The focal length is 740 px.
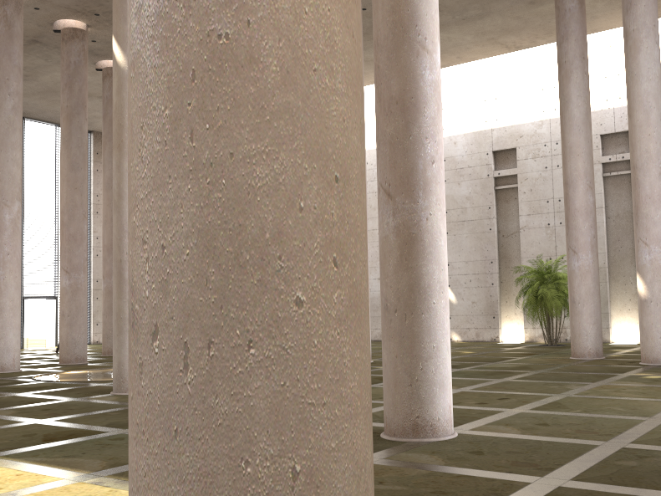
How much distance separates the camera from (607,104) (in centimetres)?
2596

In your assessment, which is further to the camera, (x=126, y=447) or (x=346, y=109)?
(x=126, y=447)

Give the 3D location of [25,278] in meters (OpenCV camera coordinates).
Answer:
(-13.80, 1.40, 34.06)

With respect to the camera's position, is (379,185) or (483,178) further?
(483,178)

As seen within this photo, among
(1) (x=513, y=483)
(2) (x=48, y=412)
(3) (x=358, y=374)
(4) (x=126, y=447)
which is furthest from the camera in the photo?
(2) (x=48, y=412)

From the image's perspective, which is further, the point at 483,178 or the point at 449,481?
the point at 483,178

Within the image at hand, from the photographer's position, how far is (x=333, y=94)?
231 centimetres

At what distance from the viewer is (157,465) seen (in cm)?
217

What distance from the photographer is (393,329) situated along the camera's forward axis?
8.36 meters

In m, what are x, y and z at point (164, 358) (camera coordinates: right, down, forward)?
(-0.48, 0.32, 2.18)

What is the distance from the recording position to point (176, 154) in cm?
220

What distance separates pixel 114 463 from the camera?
24.5 feet

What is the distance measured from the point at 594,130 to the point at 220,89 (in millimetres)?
26188

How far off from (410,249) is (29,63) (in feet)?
75.9

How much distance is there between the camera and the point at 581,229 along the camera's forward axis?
1899 cm

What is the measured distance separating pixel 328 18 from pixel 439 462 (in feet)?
18.2

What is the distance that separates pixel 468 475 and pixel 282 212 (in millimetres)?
4943

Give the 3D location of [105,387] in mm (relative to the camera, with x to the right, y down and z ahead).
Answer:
(-4522, 2811, 15088)

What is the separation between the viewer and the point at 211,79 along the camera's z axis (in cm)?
218

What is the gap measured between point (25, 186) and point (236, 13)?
35.0m

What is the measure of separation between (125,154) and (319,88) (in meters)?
12.4

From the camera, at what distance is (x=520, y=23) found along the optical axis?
23.9 meters

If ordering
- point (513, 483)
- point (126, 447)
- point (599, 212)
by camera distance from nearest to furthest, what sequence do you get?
point (513, 483)
point (126, 447)
point (599, 212)
